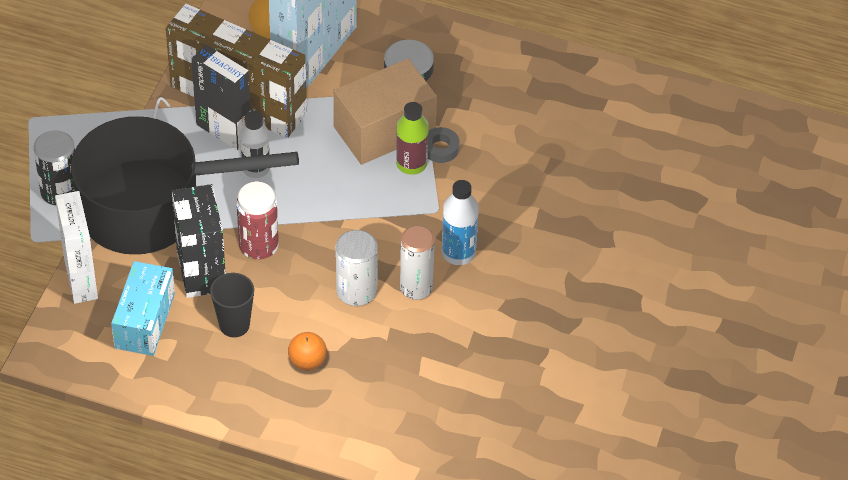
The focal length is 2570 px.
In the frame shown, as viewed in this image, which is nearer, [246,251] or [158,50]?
[246,251]

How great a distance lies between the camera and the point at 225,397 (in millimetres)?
4009

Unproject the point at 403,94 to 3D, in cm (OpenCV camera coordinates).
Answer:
(-3.4, -24.2, 426.8)

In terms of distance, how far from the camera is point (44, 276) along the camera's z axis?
503.7cm

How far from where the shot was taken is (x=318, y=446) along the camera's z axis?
395.8cm

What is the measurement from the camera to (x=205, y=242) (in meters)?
4.022

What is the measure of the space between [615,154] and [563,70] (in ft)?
0.668

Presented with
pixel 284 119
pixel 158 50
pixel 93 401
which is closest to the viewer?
pixel 93 401

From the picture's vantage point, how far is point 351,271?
4046 mm

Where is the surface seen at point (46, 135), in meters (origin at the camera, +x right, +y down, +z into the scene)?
(-0.612, -0.169, 4.165)

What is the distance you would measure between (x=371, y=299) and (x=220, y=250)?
260 millimetres

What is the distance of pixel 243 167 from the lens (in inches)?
162.72

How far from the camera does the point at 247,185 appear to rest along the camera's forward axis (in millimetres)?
4099

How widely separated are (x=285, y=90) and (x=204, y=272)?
355mm

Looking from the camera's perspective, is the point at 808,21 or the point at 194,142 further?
the point at 808,21

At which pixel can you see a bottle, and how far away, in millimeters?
[412,140], 4218 millimeters

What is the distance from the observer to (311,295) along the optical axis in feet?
13.561

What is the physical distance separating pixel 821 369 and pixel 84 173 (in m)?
1.237
